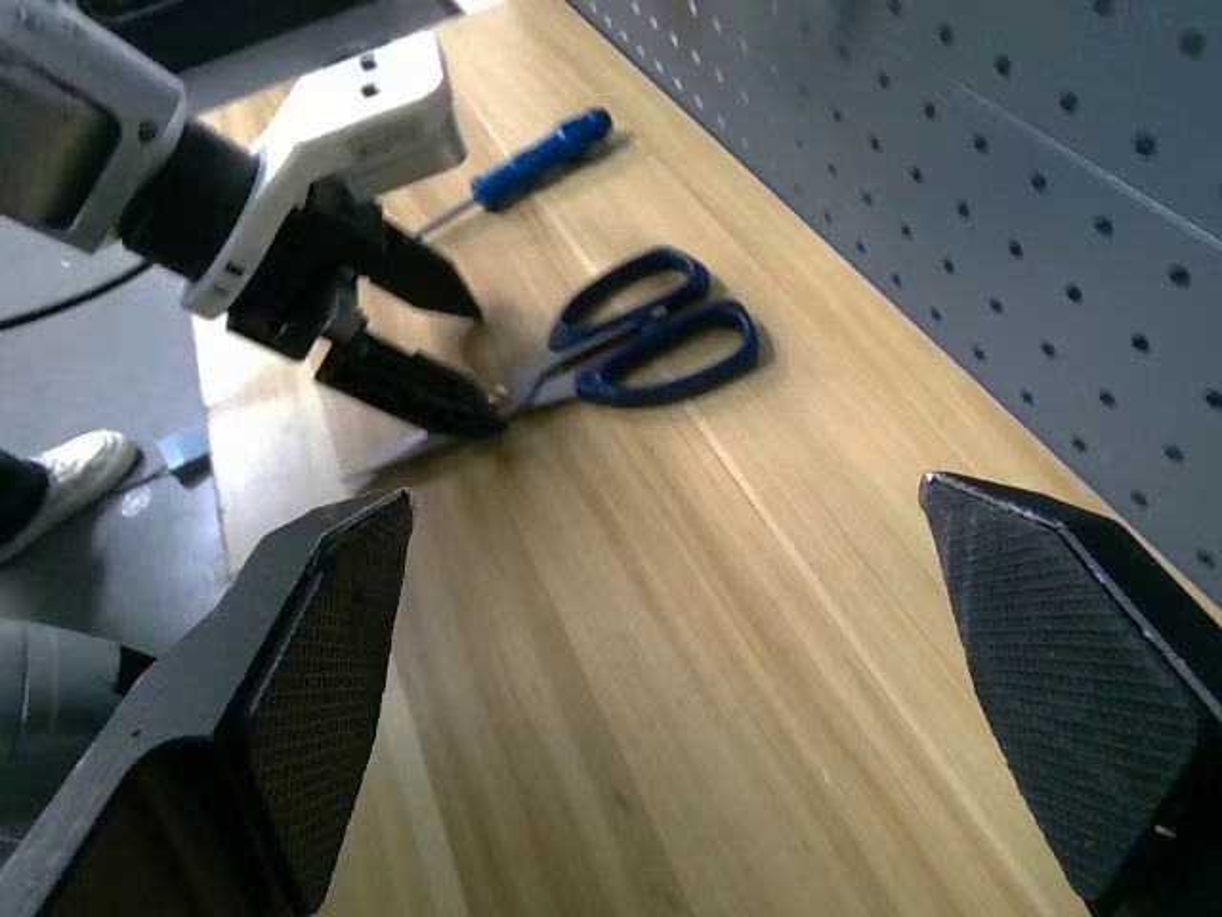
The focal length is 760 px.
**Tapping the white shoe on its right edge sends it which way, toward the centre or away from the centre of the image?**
Away from the centre

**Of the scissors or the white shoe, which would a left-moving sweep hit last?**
The white shoe

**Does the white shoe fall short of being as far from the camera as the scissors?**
No

